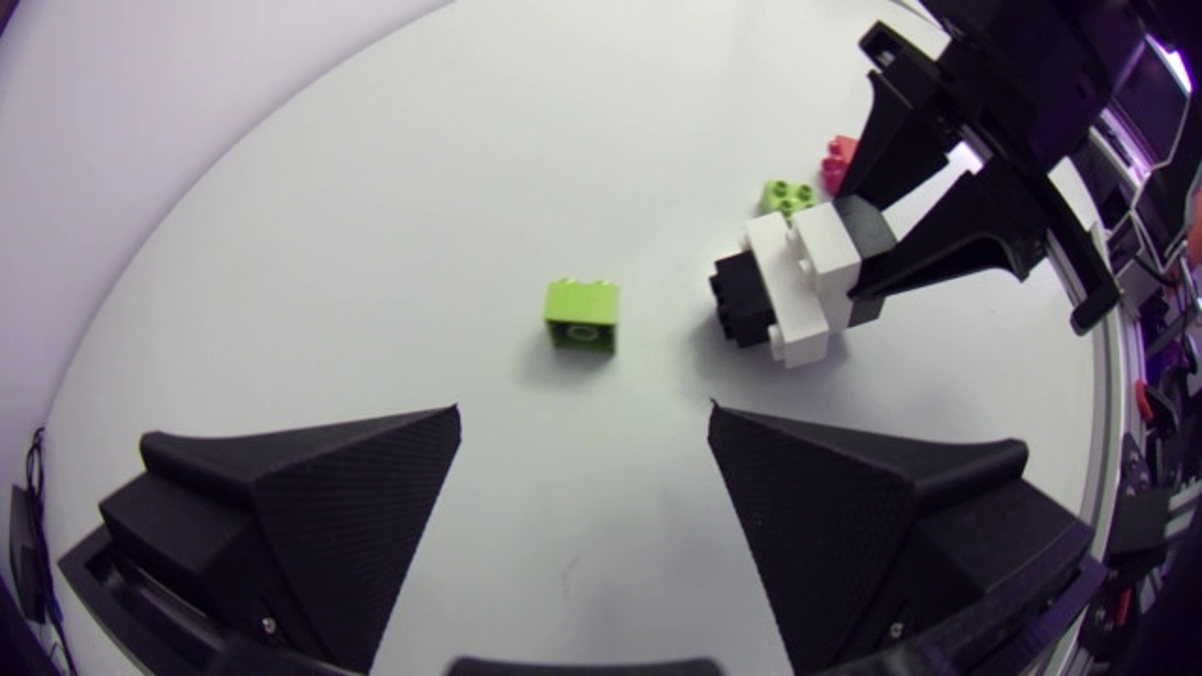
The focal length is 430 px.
Prompt: How broad is the lime-green brick near (583, 301)?
A: 2.1 inches
B: 1.2 inches
Response: B

Prompt: If I'm looking through this camera, how far away is the lime-green brick near (583, 301)?
A: 3.4 inches
B: 7.2 inches
Response: B

